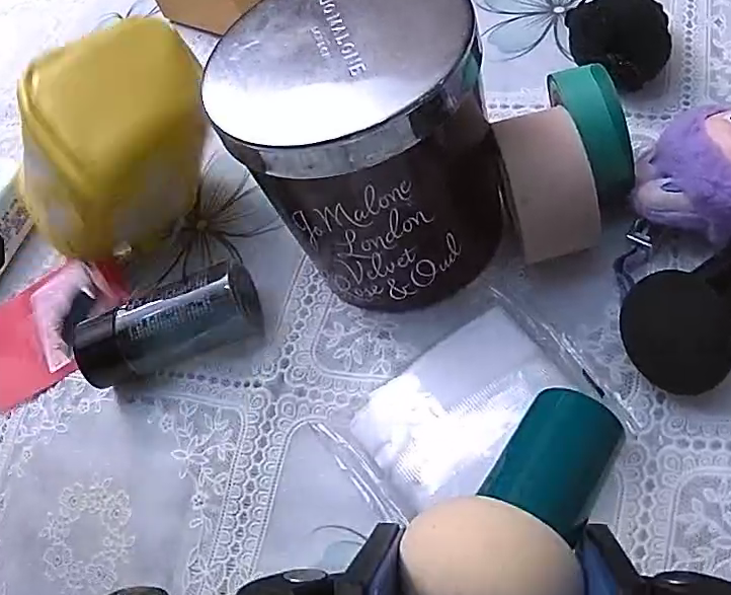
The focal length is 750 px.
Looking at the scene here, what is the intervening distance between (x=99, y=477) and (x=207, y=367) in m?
0.06

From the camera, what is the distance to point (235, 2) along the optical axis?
1.135 ft

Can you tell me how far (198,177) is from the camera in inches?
11.90

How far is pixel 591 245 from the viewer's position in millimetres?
237

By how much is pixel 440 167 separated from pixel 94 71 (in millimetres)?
140

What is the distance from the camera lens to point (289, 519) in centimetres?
23.7

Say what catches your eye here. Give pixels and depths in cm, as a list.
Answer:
- beige sponge (491,594): 11.2 cm
- dark jar (374,143): 18.9 cm

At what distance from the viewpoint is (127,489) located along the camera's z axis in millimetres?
261

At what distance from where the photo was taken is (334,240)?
0.754 ft

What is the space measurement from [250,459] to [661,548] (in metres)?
0.14

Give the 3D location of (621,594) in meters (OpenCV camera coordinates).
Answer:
(0.035, 0.041, 0.096)

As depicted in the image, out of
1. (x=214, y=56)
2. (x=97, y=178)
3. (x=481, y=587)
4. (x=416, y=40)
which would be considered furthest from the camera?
(x=97, y=178)

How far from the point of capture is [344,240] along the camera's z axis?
0.23 meters

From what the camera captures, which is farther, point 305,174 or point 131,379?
point 131,379

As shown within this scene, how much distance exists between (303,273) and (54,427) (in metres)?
0.12

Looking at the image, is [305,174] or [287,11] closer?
[305,174]

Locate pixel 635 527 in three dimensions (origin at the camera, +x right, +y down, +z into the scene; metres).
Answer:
(0.078, 0.067, 0.203)

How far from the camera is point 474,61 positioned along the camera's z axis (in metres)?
0.20
